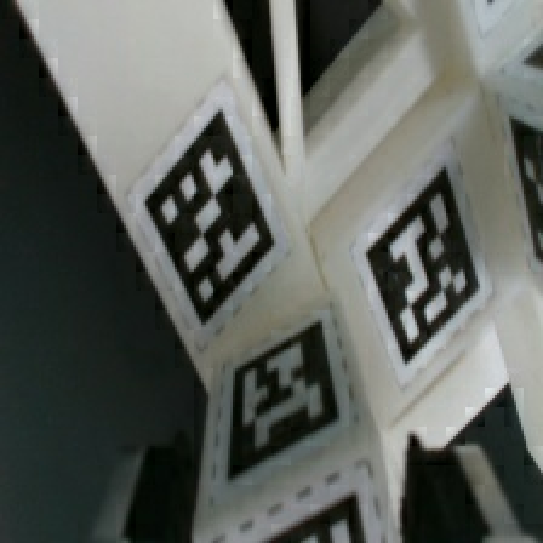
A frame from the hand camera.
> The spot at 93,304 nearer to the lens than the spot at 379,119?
No
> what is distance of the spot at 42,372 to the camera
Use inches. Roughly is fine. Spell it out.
Eight inches
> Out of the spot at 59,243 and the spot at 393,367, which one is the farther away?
The spot at 59,243
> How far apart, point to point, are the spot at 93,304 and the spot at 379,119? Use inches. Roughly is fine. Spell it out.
Six inches
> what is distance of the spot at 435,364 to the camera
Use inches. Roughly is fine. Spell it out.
Four inches
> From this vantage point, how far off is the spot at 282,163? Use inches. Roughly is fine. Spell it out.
Four inches
